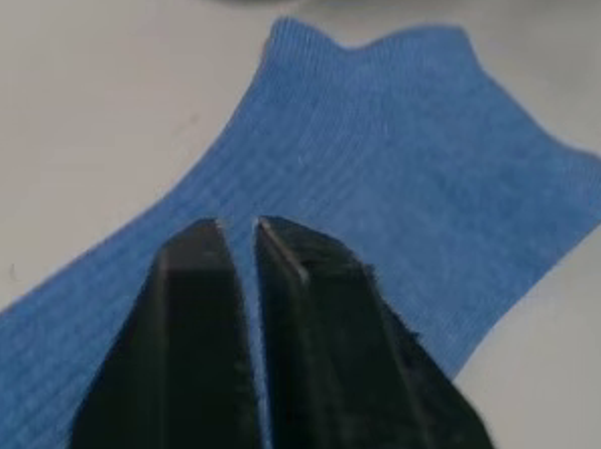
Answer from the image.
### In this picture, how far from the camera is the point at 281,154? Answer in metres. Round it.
0.20

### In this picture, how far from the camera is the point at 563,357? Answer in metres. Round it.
0.19

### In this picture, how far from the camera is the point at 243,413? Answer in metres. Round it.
0.06

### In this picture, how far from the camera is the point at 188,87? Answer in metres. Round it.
0.22

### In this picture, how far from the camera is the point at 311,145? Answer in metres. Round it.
0.21

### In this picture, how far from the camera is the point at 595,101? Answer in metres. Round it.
0.25

